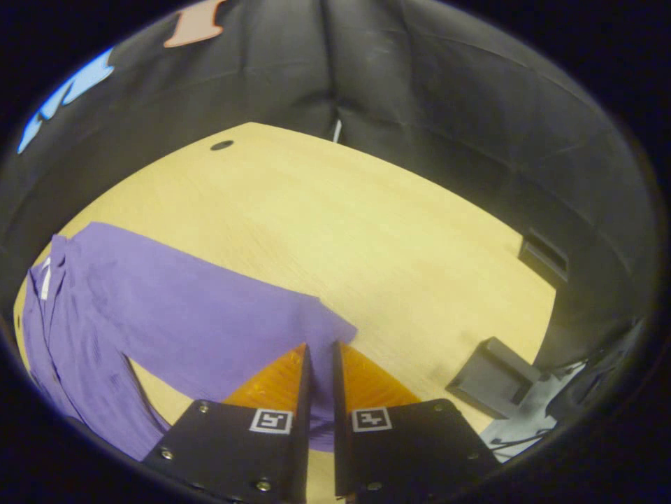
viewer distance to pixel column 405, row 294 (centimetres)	16.7
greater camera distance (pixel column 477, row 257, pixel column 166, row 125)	pixel column 166, row 125
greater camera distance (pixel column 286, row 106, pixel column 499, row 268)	pixel column 286, row 106
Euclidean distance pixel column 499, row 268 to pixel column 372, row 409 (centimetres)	19.6
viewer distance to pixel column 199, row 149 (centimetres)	38.3
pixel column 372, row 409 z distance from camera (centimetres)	6.4
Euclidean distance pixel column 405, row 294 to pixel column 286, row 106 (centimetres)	62.9
